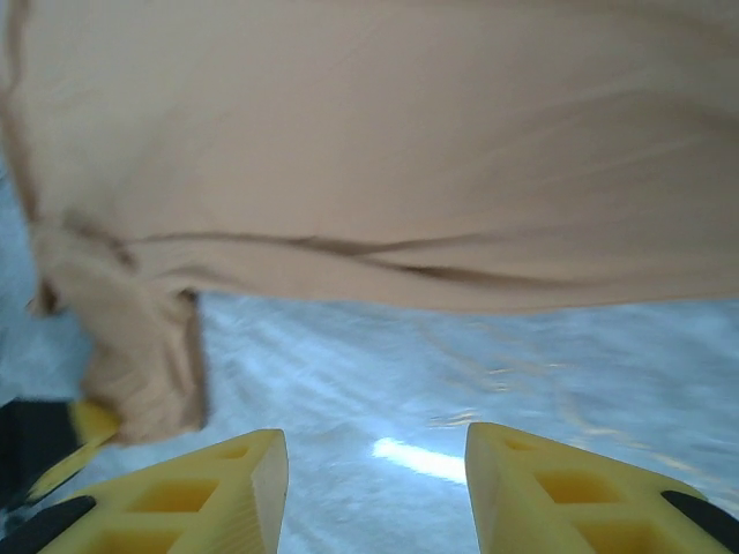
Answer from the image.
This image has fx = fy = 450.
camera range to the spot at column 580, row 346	6.8in.
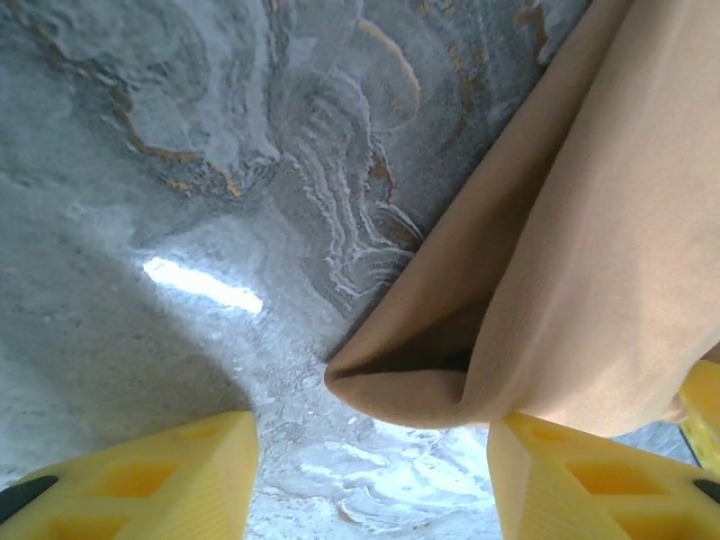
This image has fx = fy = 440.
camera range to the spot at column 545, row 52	2.7in.
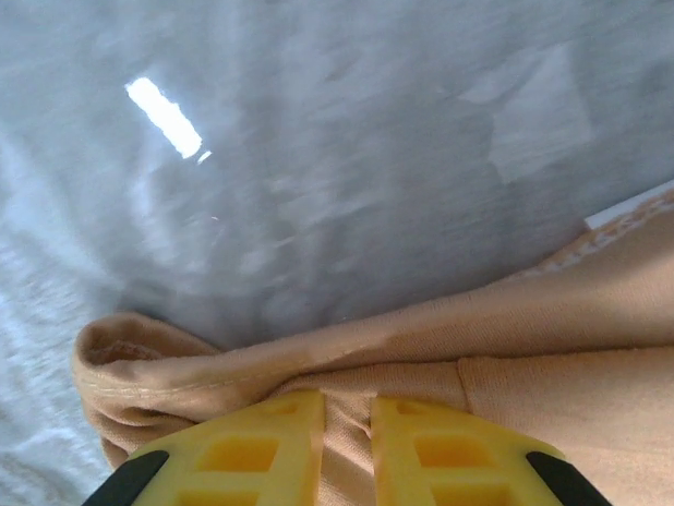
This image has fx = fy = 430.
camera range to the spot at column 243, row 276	3.0in.
